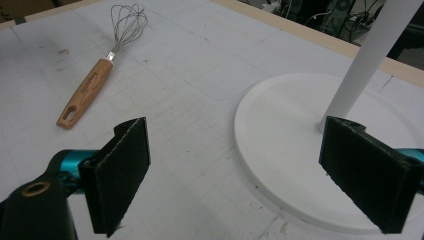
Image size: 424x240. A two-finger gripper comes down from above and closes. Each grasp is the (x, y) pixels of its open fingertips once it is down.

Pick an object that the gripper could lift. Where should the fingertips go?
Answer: [[68, 90], [114, 94]]

